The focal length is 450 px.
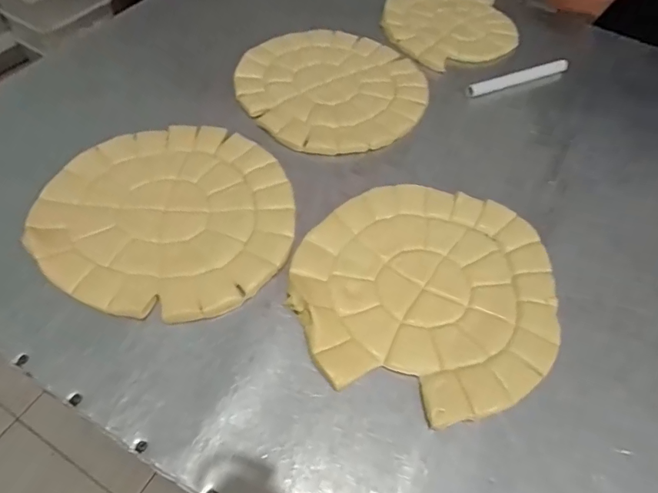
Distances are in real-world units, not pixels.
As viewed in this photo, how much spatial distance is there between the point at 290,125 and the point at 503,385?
1.474 ft

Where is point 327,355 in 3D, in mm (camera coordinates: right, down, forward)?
(-2, 117, 479)

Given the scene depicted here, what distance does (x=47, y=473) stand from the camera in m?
1.143

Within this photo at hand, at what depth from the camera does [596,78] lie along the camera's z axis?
2.843ft

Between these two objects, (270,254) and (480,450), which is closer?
(480,450)

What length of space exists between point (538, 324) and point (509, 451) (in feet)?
0.486

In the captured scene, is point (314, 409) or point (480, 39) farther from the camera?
point (480, 39)

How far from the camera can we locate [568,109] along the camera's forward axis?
0.792 m

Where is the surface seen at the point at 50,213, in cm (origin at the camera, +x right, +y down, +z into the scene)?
(-33.8, -4.0, 54.1)

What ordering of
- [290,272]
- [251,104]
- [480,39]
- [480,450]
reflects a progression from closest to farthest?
[480,450] < [290,272] < [251,104] < [480,39]

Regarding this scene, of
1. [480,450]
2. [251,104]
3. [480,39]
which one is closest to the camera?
[480,450]

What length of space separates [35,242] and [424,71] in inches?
25.07

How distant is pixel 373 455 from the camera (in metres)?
0.436

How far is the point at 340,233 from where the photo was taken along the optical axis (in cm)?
56.2

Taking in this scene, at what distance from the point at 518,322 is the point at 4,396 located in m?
1.357

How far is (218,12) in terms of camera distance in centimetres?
91.9

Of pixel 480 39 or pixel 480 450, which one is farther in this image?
pixel 480 39

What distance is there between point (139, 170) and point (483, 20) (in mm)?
698

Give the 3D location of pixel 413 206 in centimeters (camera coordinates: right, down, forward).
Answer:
(11.5, -5.5, 60.4)

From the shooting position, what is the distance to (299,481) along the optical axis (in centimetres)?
41.6

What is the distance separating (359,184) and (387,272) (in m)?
0.143

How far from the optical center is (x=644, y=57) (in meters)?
0.931

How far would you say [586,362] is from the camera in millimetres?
499
